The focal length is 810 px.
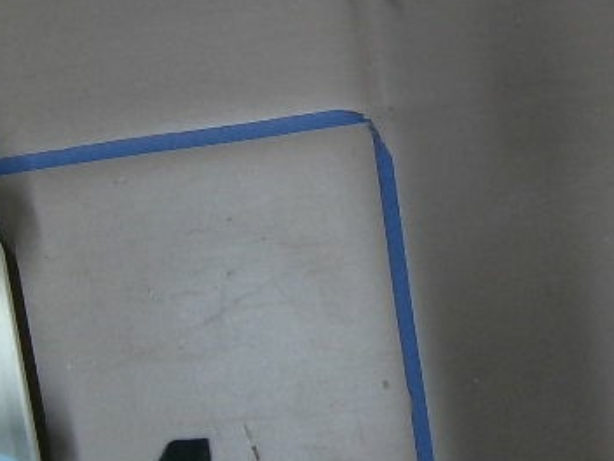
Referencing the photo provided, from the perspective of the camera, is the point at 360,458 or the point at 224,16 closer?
the point at 224,16

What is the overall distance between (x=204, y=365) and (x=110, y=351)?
0.188 feet

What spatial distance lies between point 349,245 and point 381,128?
0.072m

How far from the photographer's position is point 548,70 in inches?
17.89

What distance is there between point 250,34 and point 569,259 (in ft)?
0.756

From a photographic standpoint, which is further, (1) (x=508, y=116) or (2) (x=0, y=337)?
(2) (x=0, y=337)

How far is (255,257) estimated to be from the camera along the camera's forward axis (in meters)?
0.492

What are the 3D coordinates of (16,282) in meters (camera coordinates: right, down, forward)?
(-0.173, 0.030, 0.514)

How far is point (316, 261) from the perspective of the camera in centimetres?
48.8

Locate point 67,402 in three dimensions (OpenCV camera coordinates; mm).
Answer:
(-143, 103, 521)

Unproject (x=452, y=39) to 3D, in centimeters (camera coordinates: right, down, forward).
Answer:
(8.4, -11.1, 45.8)

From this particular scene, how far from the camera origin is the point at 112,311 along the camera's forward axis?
0.508m

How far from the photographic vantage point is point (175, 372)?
509mm

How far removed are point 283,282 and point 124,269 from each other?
3.74 inches

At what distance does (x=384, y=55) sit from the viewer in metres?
0.465

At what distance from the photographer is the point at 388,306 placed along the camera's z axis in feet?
1.598

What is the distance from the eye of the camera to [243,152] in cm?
48.4

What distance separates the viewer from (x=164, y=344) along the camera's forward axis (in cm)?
50.7

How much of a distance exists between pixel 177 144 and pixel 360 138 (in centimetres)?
10.8

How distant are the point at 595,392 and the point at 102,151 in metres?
0.328
